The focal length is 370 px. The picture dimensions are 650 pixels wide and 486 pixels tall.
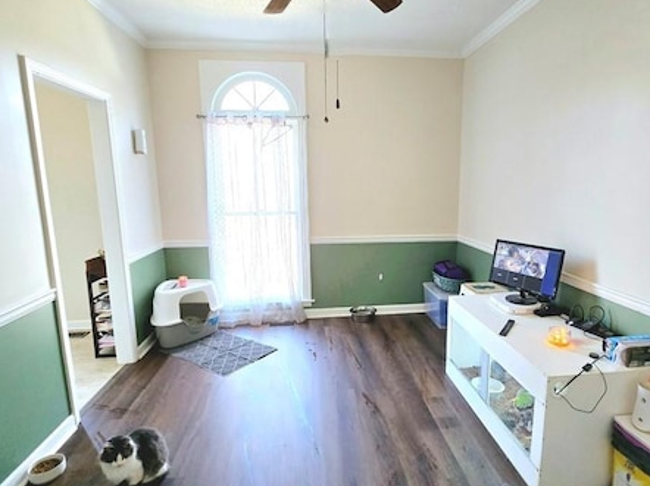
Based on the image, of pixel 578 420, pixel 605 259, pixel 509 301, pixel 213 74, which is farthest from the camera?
pixel 213 74

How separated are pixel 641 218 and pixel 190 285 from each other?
11.3 feet

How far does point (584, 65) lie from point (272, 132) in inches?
102

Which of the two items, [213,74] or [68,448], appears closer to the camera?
[68,448]

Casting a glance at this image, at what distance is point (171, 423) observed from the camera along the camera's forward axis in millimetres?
2418

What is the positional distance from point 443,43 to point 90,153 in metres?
3.56

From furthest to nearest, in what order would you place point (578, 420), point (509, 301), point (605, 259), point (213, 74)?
point (213, 74) > point (509, 301) > point (605, 259) > point (578, 420)

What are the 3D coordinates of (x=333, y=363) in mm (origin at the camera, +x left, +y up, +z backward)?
(-81, -1009, -3087)

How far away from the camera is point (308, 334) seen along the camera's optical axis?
371 centimetres

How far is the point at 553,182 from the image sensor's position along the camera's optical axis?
2.44 m

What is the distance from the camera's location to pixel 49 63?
7.33ft

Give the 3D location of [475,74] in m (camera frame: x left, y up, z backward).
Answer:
(-1.49, 1.65, -3.56)

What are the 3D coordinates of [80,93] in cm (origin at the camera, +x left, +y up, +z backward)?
(159, 98, -256)

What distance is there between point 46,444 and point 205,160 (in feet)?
8.38

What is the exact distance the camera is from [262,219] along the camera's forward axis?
386 cm

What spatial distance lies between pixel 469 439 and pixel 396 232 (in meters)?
2.32

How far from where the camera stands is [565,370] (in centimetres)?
163

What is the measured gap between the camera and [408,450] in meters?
2.07

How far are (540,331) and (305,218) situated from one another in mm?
2453

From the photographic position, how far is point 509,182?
3.00m

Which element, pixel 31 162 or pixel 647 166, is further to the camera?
pixel 31 162

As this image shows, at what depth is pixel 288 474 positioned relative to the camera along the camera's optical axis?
193 centimetres

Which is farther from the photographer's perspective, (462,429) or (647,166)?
(462,429)
